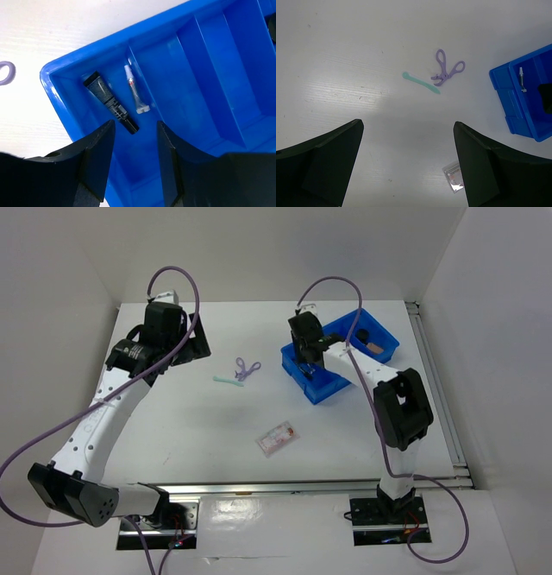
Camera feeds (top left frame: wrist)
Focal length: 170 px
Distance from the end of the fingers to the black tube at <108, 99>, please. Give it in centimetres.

9.4 cm.

